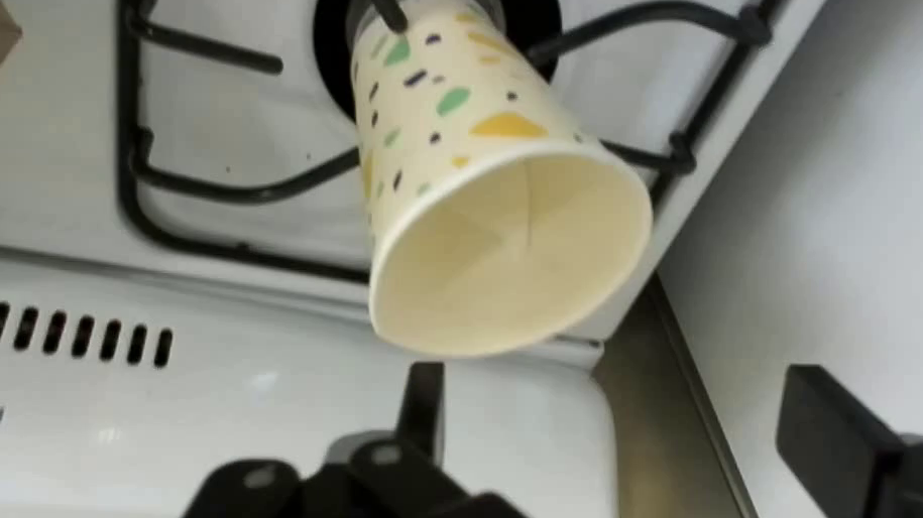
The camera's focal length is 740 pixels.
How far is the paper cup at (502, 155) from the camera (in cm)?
24.2
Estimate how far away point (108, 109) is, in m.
0.286
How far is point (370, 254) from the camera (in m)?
0.356
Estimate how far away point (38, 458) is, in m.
0.290
